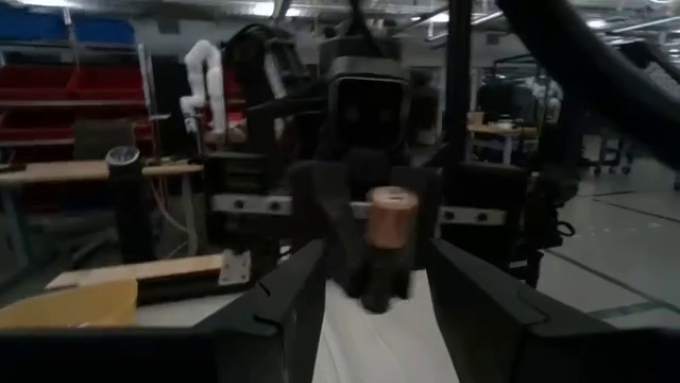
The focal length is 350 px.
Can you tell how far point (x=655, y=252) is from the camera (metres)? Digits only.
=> 2.81
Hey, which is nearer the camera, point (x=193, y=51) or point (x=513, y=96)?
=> point (x=193, y=51)
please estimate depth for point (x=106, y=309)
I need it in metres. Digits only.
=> 0.52
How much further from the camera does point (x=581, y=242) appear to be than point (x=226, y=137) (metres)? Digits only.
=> 0.51
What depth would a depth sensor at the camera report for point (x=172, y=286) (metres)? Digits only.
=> 0.60
